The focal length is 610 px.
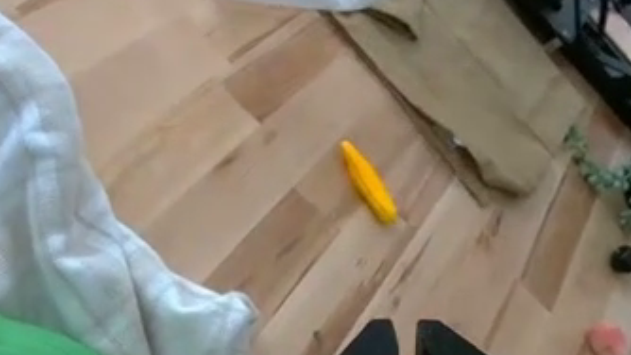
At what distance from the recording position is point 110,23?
402mm

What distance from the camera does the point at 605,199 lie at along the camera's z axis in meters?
0.585

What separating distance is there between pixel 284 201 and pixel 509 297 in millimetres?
197

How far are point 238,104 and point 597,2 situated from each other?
1.537 ft

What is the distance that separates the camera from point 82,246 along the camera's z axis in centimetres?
27.8

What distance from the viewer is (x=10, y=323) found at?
25.4 centimetres

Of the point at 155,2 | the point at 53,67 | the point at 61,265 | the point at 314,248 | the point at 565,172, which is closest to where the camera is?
the point at 61,265

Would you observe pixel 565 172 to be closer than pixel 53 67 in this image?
No

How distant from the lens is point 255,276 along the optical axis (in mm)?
367

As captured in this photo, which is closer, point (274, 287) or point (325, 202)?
point (274, 287)

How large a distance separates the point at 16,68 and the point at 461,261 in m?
0.317

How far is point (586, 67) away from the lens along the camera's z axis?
0.659 metres

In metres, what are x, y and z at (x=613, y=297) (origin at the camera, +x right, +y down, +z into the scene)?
(0.269, 0.108, 0.526)

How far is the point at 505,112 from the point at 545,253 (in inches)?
5.34

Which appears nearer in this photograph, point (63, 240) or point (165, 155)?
point (63, 240)

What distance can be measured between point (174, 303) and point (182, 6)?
22.8cm

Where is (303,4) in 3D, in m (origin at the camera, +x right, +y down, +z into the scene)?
(-0.008, -0.131, 0.488)

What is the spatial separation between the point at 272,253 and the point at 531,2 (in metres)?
0.431

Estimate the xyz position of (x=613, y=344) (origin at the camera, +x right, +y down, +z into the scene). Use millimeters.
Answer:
(241, 135, 468)

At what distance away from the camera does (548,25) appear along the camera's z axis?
64.4cm

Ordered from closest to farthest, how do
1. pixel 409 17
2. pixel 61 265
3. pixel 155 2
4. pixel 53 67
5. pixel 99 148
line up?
1. pixel 61 265
2. pixel 53 67
3. pixel 99 148
4. pixel 155 2
5. pixel 409 17

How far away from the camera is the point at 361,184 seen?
0.430 metres

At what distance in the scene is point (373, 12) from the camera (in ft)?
1.720
